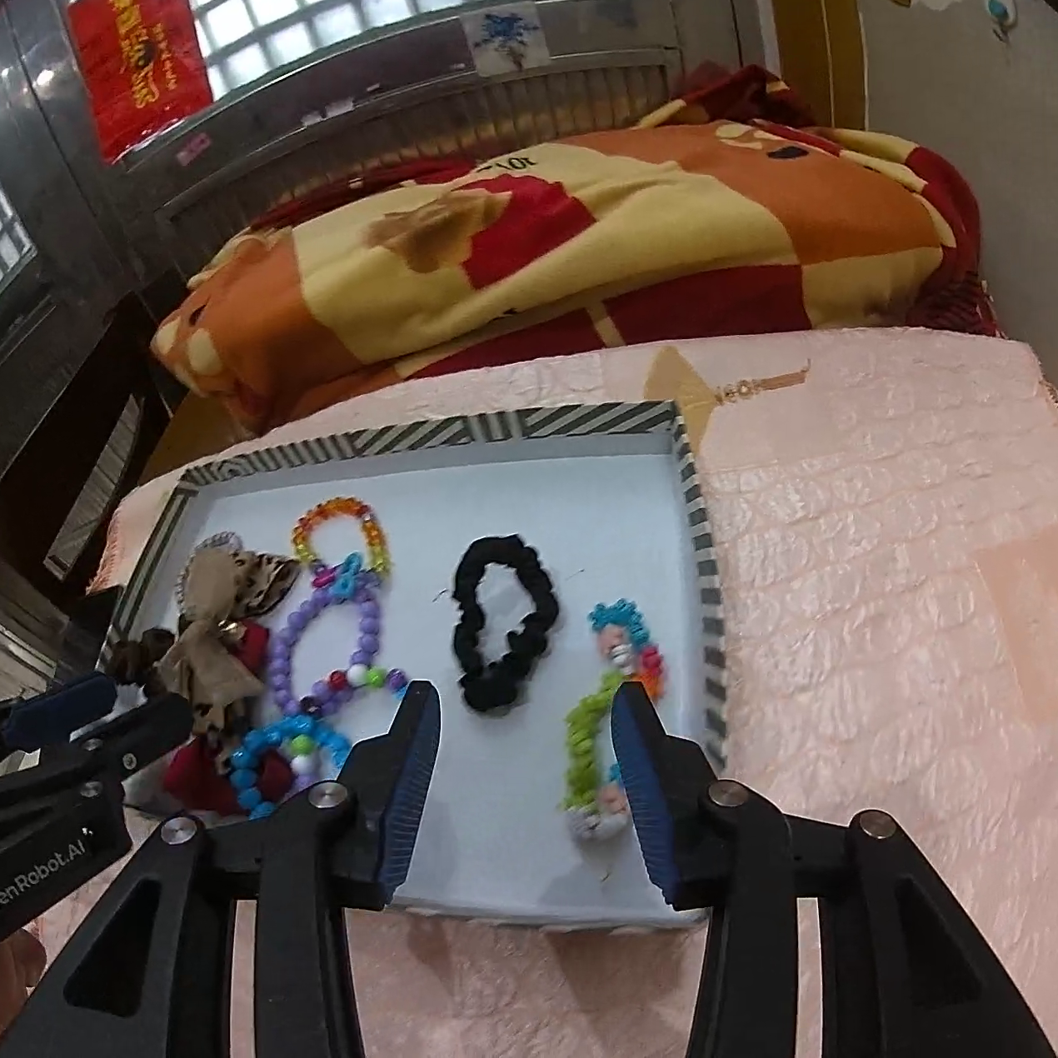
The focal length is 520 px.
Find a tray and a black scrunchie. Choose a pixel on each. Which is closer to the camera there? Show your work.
Tray: at (597, 484), depth ≈ 26.0 cm
Black scrunchie: at (486, 687), depth ≈ 20.3 cm
Comparison: 20.3 < 26.0
Closer to the camera: black scrunchie
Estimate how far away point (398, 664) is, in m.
0.229
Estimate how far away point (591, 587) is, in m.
0.229
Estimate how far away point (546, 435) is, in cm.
26.2
